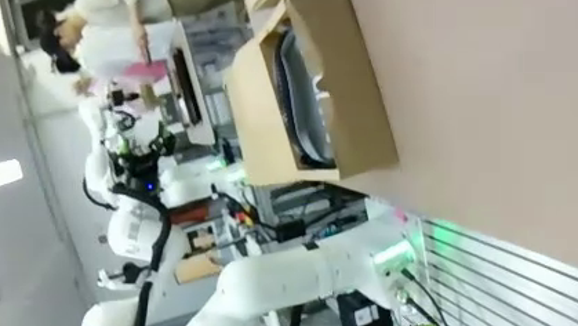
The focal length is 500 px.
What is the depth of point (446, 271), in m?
0.865
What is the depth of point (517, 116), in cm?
37.3
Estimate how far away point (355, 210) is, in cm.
293.8
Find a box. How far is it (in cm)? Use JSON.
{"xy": [323, 15], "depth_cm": 59.1}
